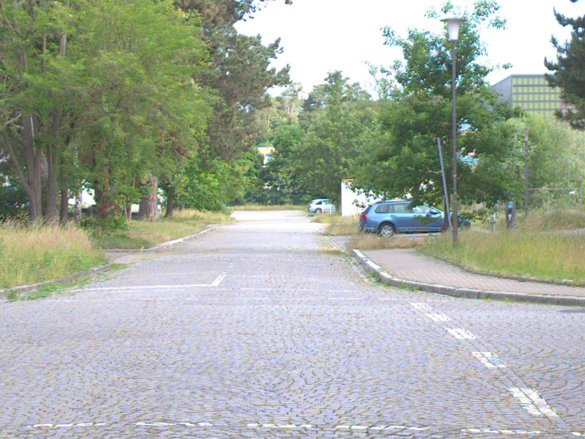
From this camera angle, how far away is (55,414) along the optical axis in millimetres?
12832

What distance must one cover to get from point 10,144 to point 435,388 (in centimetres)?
5017

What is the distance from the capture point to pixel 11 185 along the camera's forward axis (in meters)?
60.7

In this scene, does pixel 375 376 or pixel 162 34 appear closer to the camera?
pixel 375 376

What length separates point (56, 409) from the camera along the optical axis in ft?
43.1

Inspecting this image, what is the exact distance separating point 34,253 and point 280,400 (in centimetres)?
2435

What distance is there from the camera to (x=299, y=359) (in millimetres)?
16833

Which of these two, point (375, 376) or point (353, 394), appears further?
point (375, 376)

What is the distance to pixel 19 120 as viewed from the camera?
2326 inches

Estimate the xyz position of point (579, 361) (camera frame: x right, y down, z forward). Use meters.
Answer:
(2.59, 1.27, 16.86)

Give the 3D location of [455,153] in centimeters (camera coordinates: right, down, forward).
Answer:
(461, -185, 5317)

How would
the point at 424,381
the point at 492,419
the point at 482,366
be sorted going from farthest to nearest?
1. the point at 482,366
2. the point at 424,381
3. the point at 492,419

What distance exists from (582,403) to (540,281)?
60.5 feet

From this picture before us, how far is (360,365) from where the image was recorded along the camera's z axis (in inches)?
643

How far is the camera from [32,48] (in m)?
59.7

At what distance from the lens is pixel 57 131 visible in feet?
195

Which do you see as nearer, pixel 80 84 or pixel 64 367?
pixel 64 367

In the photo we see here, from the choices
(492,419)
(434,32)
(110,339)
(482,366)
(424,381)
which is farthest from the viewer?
(434,32)

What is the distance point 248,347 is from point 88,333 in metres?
3.10

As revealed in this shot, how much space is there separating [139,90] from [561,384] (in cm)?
4143

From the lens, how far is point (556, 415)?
13.3 m

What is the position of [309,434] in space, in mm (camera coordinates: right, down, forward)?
(108, 1356, 11913)

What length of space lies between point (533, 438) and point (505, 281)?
20769 mm
